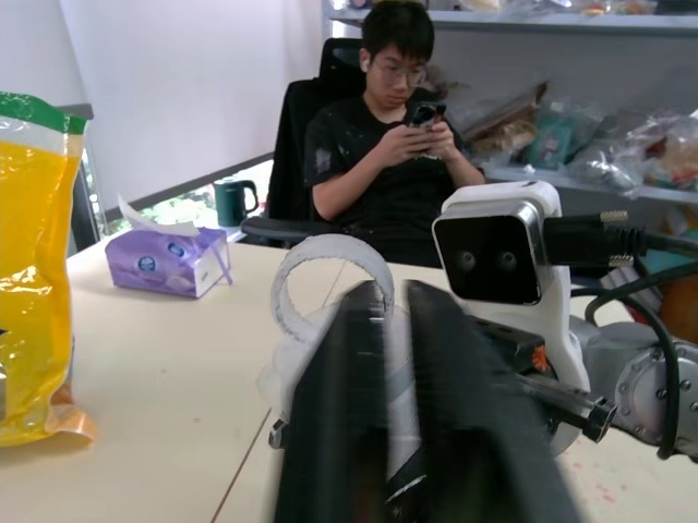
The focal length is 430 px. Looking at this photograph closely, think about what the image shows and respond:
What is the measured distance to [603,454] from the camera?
0.353 m

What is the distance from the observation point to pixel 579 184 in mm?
1317

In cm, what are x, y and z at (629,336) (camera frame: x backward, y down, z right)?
(-22.5, 3.8, 14.9)

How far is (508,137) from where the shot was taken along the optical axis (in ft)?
4.500

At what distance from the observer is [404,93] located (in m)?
1.006

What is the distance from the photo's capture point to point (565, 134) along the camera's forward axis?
1.343 meters

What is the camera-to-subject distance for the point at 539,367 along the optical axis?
16.4 centimetres

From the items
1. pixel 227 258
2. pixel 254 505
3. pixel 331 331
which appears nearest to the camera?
pixel 331 331

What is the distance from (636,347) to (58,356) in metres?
0.396

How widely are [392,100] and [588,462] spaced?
87.5cm

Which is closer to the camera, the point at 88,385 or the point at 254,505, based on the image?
the point at 254,505

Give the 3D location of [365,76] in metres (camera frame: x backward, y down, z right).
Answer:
(-1.113, -0.489, 0.047)

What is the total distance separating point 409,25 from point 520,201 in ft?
2.962

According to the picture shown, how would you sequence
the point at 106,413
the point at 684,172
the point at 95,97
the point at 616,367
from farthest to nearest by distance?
the point at 684,172, the point at 95,97, the point at 106,413, the point at 616,367

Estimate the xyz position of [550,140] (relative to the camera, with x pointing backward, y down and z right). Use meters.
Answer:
(-1.364, -0.399, 0.646)

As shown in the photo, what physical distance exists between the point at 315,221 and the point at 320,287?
1.752 feet

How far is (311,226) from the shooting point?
1060mm

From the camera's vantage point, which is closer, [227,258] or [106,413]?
[106,413]

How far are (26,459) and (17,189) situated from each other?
20.1 centimetres

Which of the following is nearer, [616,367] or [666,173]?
[616,367]

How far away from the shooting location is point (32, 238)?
0.320 metres

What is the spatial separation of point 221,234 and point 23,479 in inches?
13.51

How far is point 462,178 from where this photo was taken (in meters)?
1.023
